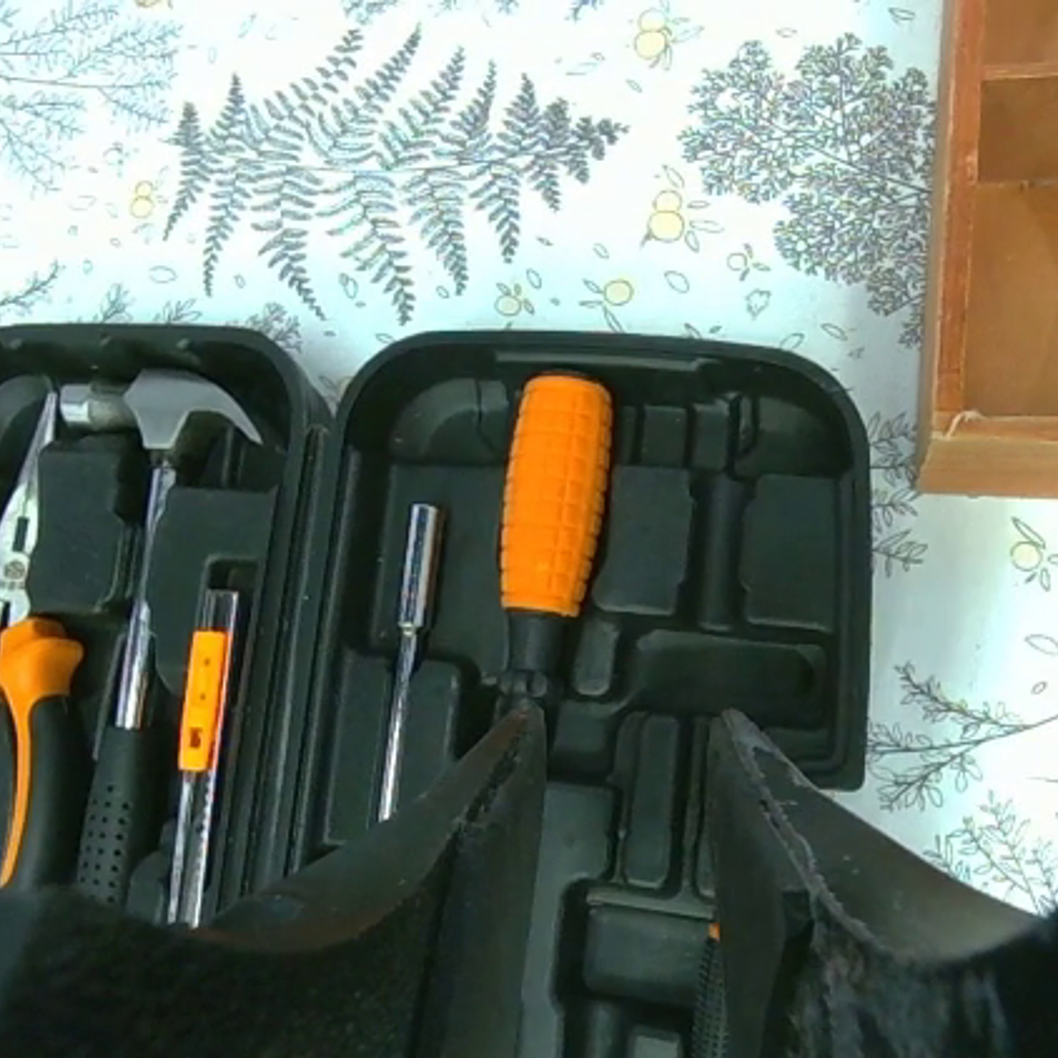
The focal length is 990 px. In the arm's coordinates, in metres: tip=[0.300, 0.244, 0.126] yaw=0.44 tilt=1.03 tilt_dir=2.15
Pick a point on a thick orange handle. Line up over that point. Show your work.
Thick orange handle: at (560, 452)
Where the gripper would land: (726, 744)
Offset right in the image: about -0.037 m
Offset up in the image: about 0.074 m
Image right, in the arm's axes = (cos(yaw), sin(yaw)) = (cos(0.44), sin(0.44)) = (0.905, 0.426)
Image up, in the arm's axes = (-sin(yaw), cos(yaw)) = (-0.426, 0.905)
Move = offset right * image right + offset up * image up = -0.037 * (0.905, 0.426) + 0.074 * (-0.426, 0.905) = (-0.065, 0.051) m
Goal = tip + move = (0.300, 0.244) + (-0.065, 0.051) = (0.235, 0.295) m
Length of the move = sqrt((-0.065)^2 + 0.051^2) = 0.083 m
Already lined up (within 0.02 m)? 0.083 >= 0.02, so no
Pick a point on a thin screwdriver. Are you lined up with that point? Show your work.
Thin screwdriver: at (422, 557)
Where the gripper would land: (726, 744)
Offset right in the image: about -0.077 m
Offset up in the image: about 0.050 m
Image right, in the arm's axes = (cos(yaw), sin(yaw)) = (cos(0.44), sin(0.44)) = (0.905, 0.426)
Image up, in the arm's axes = (-sin(yaw), cos(yaw)) = (-0.426, 0.905)
Move = offset right * image right + offset up * image up = -0.077 * (0.905, 0.426) + 0.050 * (-0.426, 0.905) = (-0.091, 0.012) m
Goal = tip + move = (0.300, 0.244) + (-0.091, 0.012) = (0.209, 0.256) m
Length of the move = sqrt((-0.091)^2 + 0.012^2) = 0.092 m
Lined up (within 0.02 m)? 0.092 >= 0.02, so no
